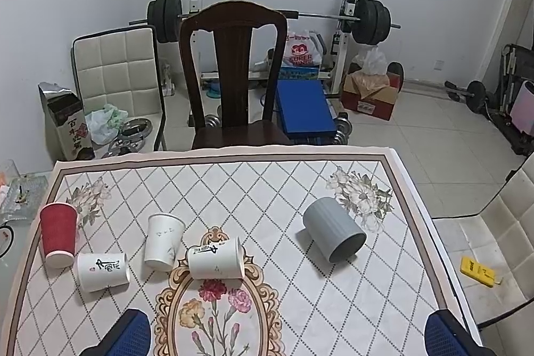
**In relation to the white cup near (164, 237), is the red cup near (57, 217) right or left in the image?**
left

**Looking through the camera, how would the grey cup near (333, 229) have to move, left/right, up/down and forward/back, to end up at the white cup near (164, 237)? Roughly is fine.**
left 29 cm, down 1 cm and back 2 cm

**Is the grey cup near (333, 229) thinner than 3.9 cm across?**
no

